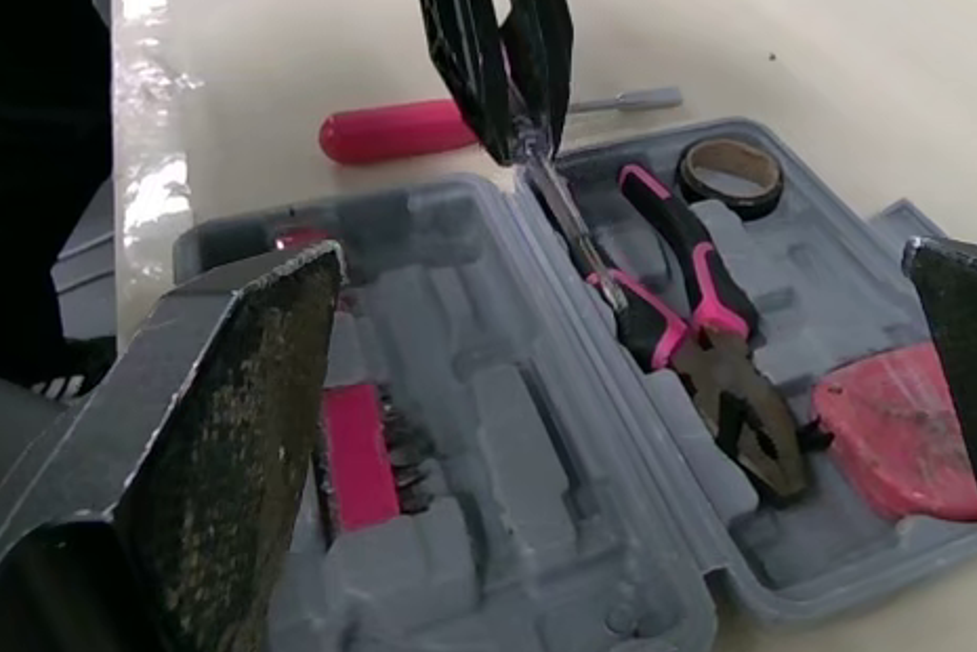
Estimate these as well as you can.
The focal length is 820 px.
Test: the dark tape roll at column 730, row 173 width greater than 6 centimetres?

Nope

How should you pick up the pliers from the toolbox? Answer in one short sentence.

Grip them firmly by the black and pink handles and lift them straight up.

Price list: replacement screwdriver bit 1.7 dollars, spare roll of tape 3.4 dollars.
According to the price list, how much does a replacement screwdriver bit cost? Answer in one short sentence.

A replacement screwdriver bit costs 1.7 dollars.

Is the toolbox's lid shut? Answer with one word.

No

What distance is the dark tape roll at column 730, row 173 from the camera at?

Approximately 34.3 centimetres

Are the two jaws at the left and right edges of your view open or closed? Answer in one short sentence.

The jaws are open, with a wide gap between them.

